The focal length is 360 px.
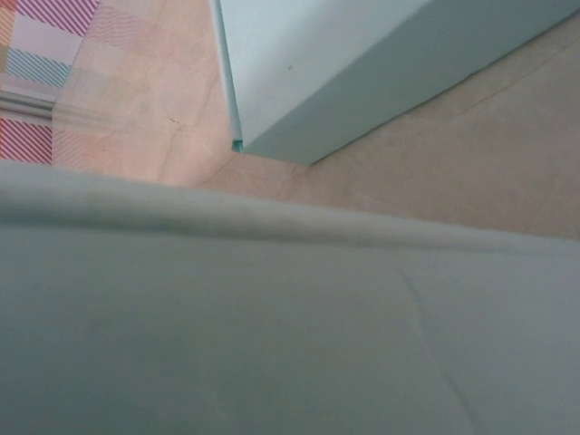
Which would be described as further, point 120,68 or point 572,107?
point 120,68

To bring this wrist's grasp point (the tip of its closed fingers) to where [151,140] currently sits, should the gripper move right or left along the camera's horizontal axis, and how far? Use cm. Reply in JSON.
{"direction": "left", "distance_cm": 12.0}

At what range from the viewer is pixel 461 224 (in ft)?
0.384

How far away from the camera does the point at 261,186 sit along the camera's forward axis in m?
0.195

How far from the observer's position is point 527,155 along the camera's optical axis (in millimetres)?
104

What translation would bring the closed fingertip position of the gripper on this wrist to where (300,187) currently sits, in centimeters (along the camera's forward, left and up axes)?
(8.1, -0.6, 5.0)

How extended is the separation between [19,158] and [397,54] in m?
0.829

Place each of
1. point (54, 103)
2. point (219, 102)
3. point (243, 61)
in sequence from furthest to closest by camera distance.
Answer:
point (54, 103) > point (219, 102) > point (243, 61)

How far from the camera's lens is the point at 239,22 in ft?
0.474

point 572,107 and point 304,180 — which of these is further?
point 304,180

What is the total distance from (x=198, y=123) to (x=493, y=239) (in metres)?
0.205

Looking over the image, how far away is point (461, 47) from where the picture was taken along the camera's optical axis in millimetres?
103

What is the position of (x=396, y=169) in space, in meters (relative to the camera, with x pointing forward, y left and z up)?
(0.135, -0.042, 0.019)

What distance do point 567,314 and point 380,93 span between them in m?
0.082

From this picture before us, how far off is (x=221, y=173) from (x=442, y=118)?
0.141 metres

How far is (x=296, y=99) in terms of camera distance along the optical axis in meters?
0.119

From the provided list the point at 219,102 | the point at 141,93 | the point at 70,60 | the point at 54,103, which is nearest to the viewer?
the point at 219,102

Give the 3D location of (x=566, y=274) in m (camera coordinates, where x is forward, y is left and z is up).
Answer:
(0.093, -0.074, -0.015)

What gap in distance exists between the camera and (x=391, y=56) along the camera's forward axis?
0.102 meters

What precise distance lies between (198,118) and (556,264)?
223mm

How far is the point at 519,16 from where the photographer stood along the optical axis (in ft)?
0.312

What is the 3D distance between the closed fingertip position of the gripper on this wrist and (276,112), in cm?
8.0

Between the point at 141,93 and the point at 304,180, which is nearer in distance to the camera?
the point at 304,180

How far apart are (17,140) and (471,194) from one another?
857 millimetres

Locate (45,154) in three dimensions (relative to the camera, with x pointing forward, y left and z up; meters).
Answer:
(0.736, 0.501, 0.134)

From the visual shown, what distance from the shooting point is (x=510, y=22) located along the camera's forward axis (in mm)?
96
